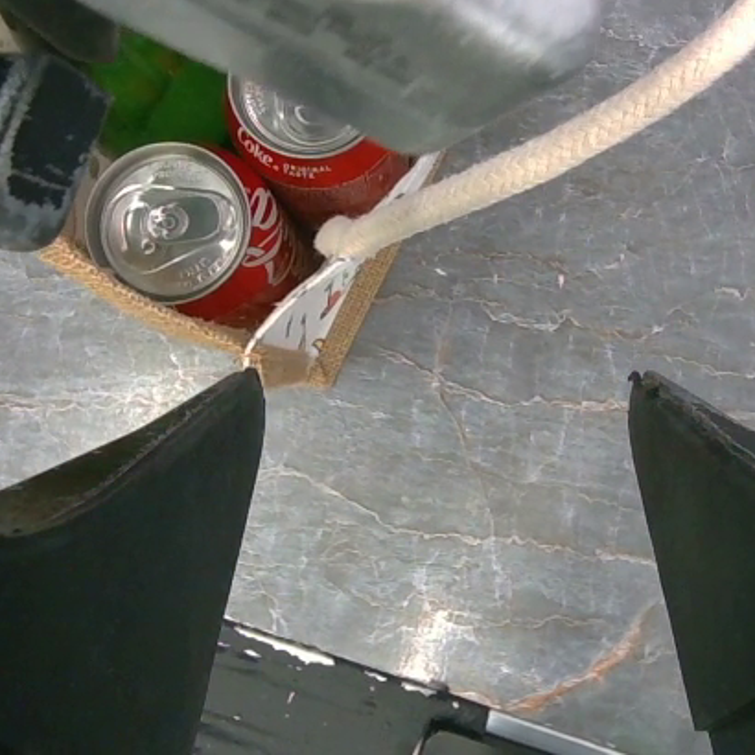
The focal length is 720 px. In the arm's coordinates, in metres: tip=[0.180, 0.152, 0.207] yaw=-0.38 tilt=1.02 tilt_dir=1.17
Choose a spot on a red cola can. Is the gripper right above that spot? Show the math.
Red cola can: at (185, 225)
Spot straight below the gripper: (435, 402)
Offset right in the image ≈ -0.082 m
Offset up in the image ≈ 0.057 m
Image right, in the arm's axes = (cos(yaw), sin(yaw)) = (cos(-0.38), sin(-0.38)) = (0.929, -0.371)
Image up, in the arm's axes = (-sin(yaw), cos(yaw)) = (0.371, 0.929)
Move = offset right × image right + offset up × image up = -0.082 × (0.929, -0.371) + 0.057 × (0.371, 0.929) = (-0.055, 0.083) m
Target = tip + move = (0.180, 0.152) + (-0.055, 0.083) = (0.125, 0.235) m
Distance to move = √((-0.055)² + 0.083²) = 0.100 m
Lined up (within 0.02 m)? 0.100 ≥ 0.02, so no
